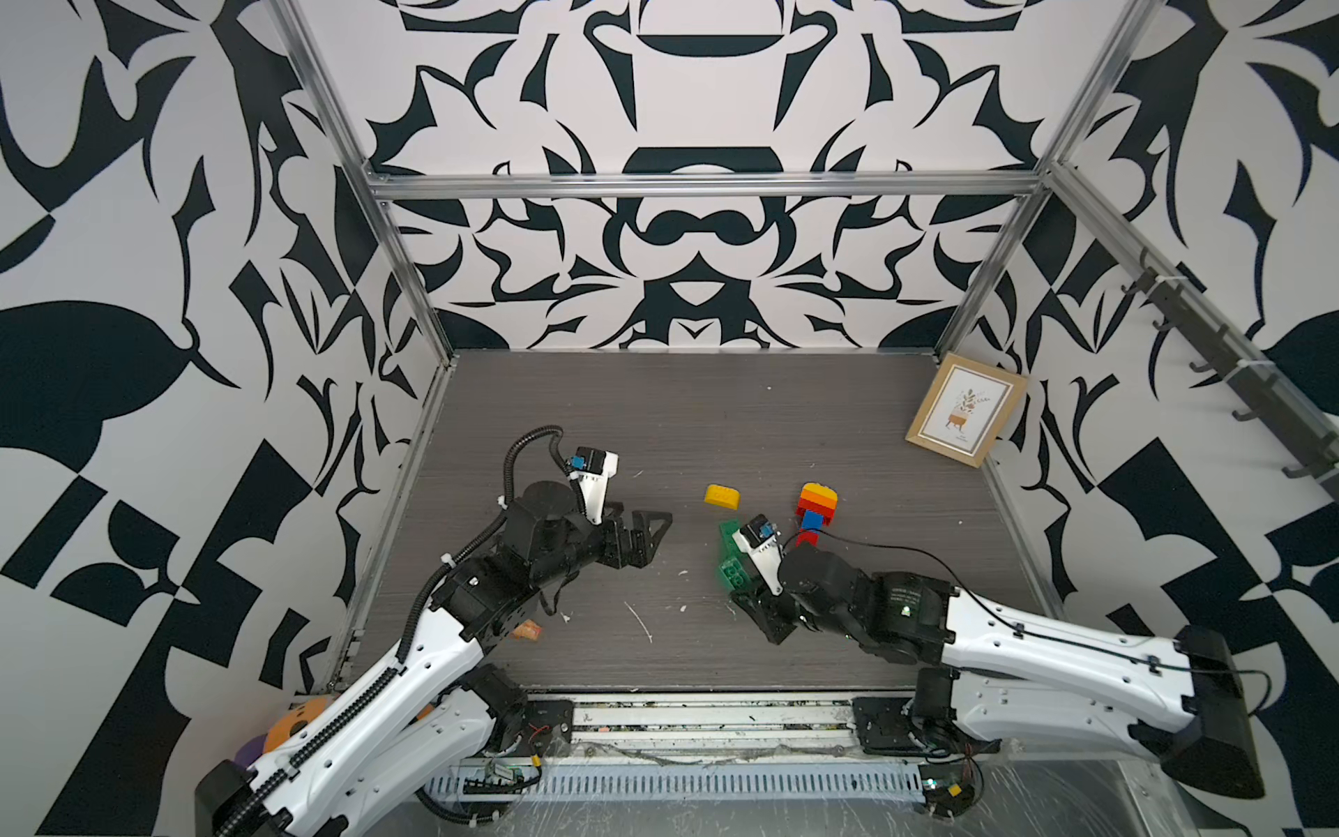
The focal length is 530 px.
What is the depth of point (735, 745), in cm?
74.4
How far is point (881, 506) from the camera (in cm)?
97.2
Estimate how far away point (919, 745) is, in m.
0.731
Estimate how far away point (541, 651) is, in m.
0.834
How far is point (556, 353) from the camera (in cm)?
123.1
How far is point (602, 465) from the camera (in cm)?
66.2
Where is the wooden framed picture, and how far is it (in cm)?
(969, 403), 100.9 cm
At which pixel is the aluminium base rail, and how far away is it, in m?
(607, 727), 0.766 m
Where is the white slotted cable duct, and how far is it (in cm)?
(869, 779), 72.2 cm
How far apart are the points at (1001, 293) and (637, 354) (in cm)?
78.3
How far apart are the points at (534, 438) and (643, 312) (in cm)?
71.4
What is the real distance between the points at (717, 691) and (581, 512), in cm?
41.0
